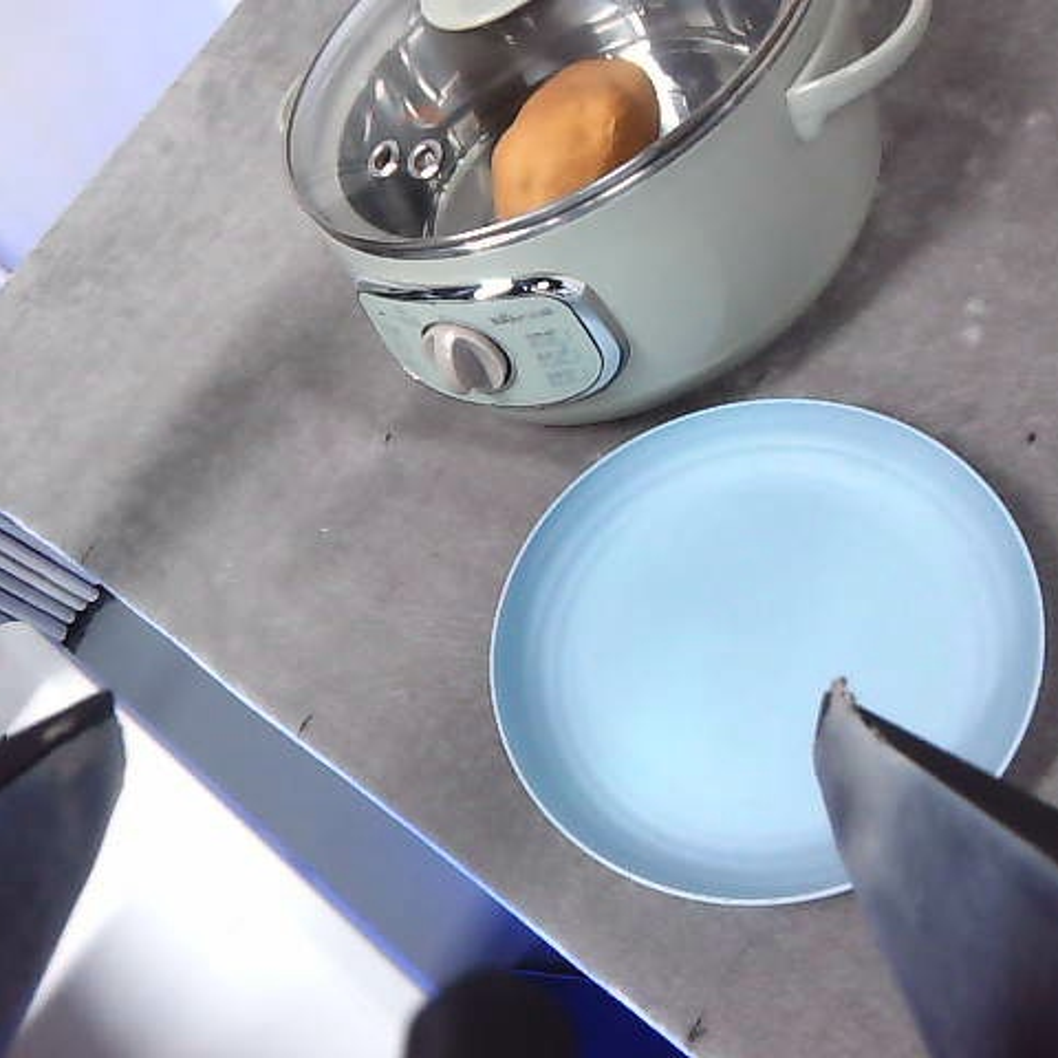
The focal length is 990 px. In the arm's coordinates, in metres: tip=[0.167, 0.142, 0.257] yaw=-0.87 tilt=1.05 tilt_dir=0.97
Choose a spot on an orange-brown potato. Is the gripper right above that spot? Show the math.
Orange-brown potato: pixel (571, 131)
Going straight down, the gripper lands at: (783, 1024)
Error right in the picture ≈ -0.015 m
Error up in the picture ≈ 0.332 m
Picture right, in the arm's axes = (cos(yaw), sin(yaw)) = (cos(-0.87), sin(-0.87)) = (0.645, -0.764)
Picture up, in the arm's axes = (-sin(yaw), cos(yaw)) = (0.764, 0.645)
Move = error right × picture right + error up × picture up = -0.015 × (0.645, -0.764) + 0.332 × (0.764, 0.645) = (0.244, 0.226) m
Goal = tip + move = (0.167, 0.142) + (0.244, 0.226) = (0.411, 0.368) m
Distance to move = √(0.244² + 0.226²) = 0.333 m
Lined up (within 0.02 m)? 0.333 ≥ 0.02, so no
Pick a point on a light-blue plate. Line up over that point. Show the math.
Light-blue plate: pixel (765, 640)
Going straight down, the gripper lands at: (783, 1024)
Error right in the picture ≈ 0.018 m
Error up in the picture ≈ 0.130 m
Picture right, in the arm's axes = (cos(yaw), sin(yaw)) = (cos(-0.87), sin(-0.87)) = (0.645, -0.764)
Picture up, in the arm's axes = (-sin(yaw), cos(yaw)) = (0.764, 0.645)
Move = error right × picture right + error up × picture up = 0.018 × (0.645, -0.764) + 0.130 × (0.764, 0.645) = (0.111, 0.070) m
Goal = tip + move = (0.167, 0.142) + (0.111, 0.070) = (0.278, 0.212) m
Distance to move = √(0.111² + 0.070²) = 0.131 m
Lined up to begin with (within 0.02 m)? 0.131 ≥ 0.02, so no
